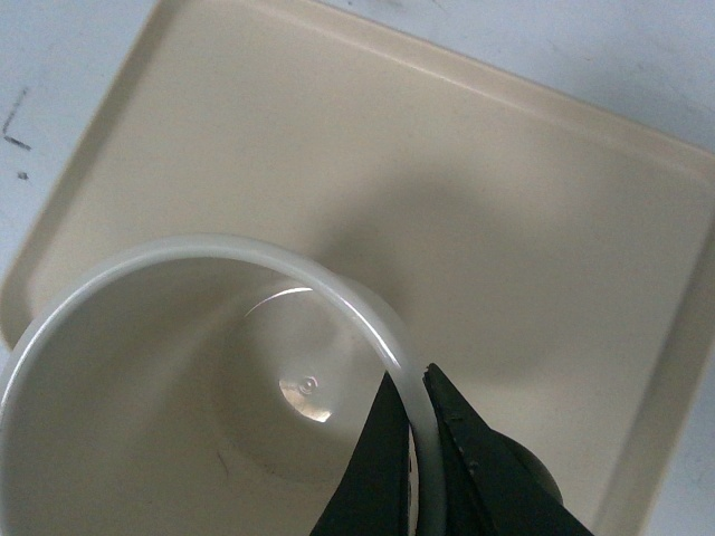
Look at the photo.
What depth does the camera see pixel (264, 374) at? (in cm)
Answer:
around 16.4cm
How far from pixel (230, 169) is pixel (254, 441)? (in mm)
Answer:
around 132mm
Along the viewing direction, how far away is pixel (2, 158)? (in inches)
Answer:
around 9.3in
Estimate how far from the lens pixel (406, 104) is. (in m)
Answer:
around 0.221m
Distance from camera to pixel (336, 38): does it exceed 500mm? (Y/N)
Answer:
N
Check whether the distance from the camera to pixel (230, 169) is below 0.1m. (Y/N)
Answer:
N
